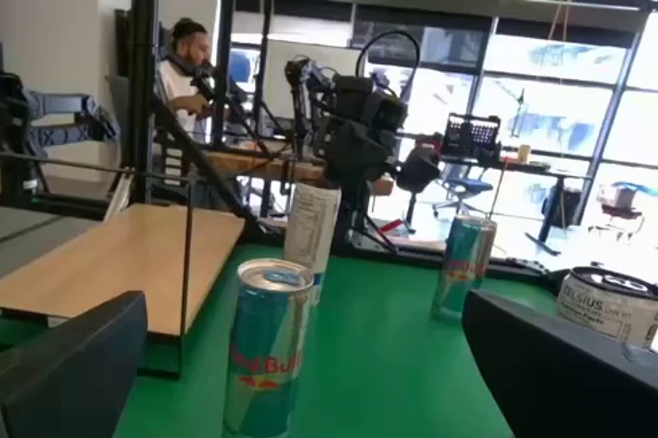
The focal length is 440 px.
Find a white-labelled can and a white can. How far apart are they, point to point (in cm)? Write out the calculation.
White-labelled can: pixel (317, 196), depth: about 52.1 cm
White can: pixel (613, 302), depth: about 27.7 cm
Difference in the image plane: about 19.1 cm
Depth difference = 52.1 - 27.7 = 24.4 cm
Distance = sqrt(difference in the image plane^2 + depth difference^2) = sqrt(19.1^2 + 24.4^2) = 31.0 cm
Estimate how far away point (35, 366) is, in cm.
6.8
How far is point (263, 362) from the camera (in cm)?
29.1
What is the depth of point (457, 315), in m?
0.57
